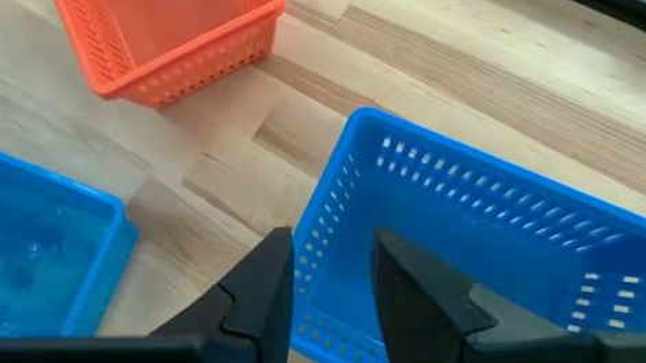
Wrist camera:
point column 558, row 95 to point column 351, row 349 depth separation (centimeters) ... 4.8
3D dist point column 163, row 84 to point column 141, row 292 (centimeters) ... 12.2
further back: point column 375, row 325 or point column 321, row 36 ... point column 321, row 36
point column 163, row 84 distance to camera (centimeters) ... 24.4
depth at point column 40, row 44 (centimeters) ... 29.4
